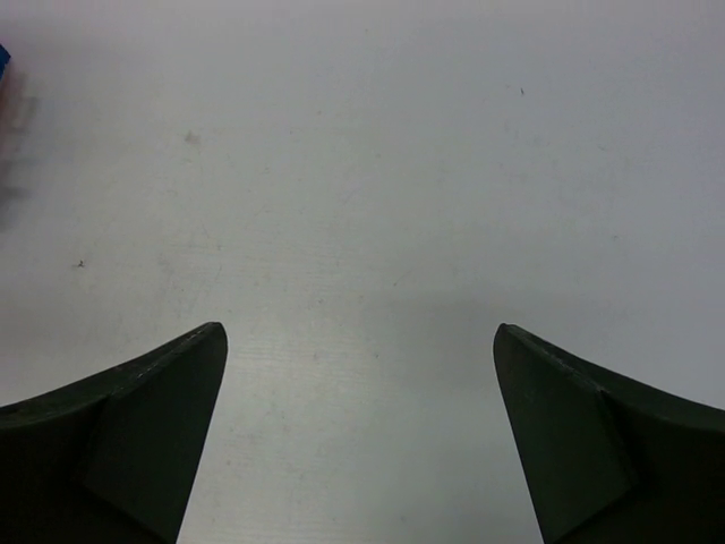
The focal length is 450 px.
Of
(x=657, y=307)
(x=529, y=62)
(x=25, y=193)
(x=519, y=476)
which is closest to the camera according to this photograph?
(x=519, y=476)

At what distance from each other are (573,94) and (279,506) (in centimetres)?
50.7

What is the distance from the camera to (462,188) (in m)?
0.452

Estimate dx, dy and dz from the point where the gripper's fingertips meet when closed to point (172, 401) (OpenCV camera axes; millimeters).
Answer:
(-43, 14, -40)

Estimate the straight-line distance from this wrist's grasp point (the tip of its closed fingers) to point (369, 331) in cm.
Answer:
25.7

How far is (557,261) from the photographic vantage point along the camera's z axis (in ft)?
1.389

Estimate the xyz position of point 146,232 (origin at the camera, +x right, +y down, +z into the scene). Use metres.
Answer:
(-0.214, -0.038, 0.444)

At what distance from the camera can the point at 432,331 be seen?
0.402 meters

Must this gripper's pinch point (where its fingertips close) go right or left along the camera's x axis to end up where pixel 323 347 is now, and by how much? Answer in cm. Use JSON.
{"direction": "left", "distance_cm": 3.0}

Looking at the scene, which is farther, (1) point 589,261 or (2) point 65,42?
(2) point 65,42

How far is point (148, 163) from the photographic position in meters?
0.472

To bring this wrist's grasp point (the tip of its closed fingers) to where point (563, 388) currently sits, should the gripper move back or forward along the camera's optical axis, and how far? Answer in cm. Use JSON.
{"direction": "back", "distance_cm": 5.3}

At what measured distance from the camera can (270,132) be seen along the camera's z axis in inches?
18.99

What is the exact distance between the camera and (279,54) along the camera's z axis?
0.519 m

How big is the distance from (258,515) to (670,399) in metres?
0.352

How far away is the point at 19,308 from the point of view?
1.376 feet

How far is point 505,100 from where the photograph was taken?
0.489 m

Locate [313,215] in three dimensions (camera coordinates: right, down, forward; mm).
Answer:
(-47, -54, 446)

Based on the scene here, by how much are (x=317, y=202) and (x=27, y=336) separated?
0.299 m

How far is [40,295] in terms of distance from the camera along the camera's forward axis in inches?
16.69

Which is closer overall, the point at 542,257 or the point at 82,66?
the point at 542,257

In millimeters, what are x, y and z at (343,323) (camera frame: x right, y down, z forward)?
(-15, 48, 407)

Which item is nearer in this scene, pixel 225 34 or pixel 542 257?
pixel 542 257

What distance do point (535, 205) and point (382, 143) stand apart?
169mm

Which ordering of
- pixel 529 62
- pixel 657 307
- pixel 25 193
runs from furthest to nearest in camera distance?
pixel 529 62, pixel 25 193, pixel 657 307

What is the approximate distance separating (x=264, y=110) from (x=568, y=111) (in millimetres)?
333

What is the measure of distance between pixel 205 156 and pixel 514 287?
1.124 ft
